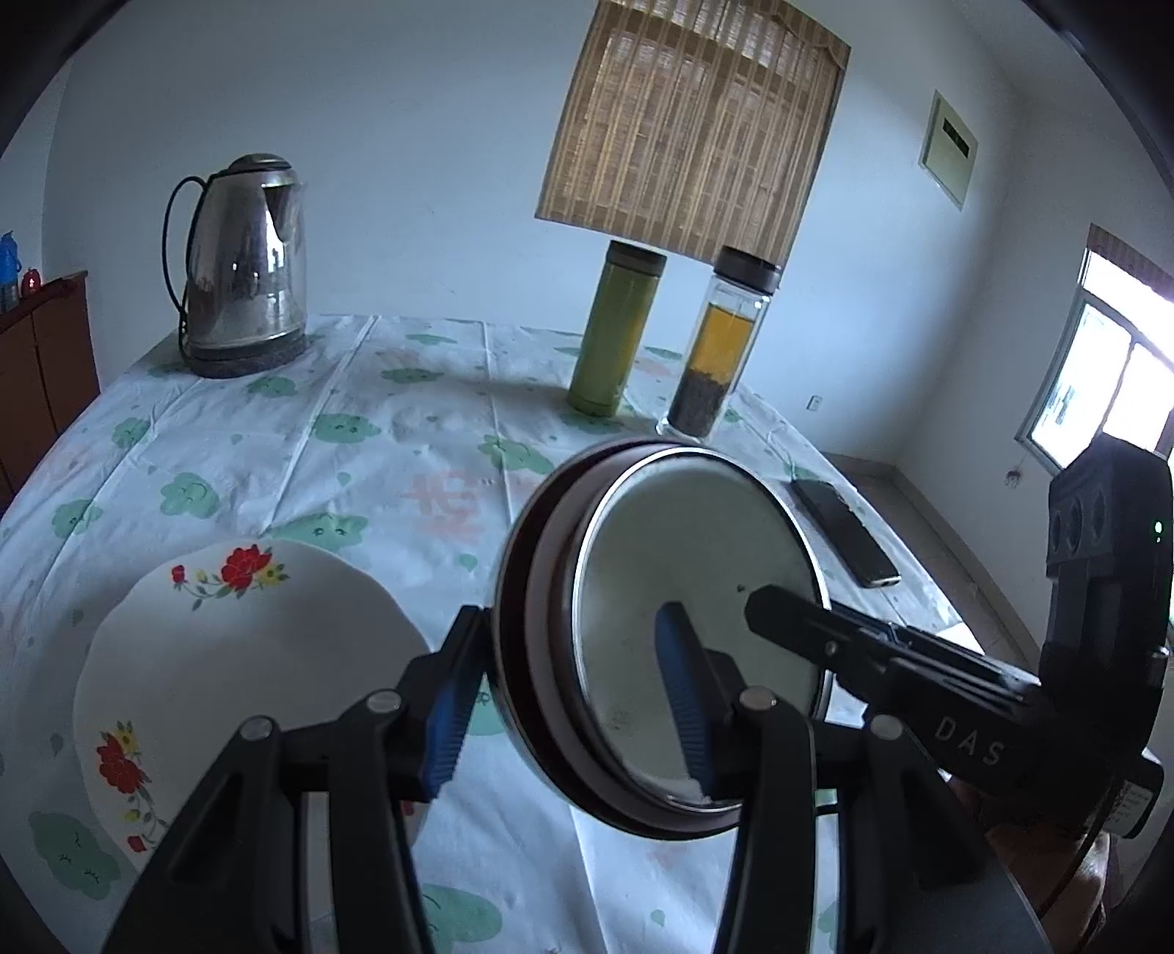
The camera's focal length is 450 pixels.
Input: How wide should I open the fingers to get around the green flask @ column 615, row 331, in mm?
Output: 59 mm
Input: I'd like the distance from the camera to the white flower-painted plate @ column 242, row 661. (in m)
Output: 0.162 m
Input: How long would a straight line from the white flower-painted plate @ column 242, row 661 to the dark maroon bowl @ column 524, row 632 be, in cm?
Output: 16.6 cm
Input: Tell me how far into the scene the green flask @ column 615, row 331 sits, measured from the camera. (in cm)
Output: 43.3 cm
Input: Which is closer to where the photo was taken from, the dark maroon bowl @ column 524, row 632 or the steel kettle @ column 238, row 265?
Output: the dark maroon bowl
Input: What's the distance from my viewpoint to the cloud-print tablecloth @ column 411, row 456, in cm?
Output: 34.5 cm
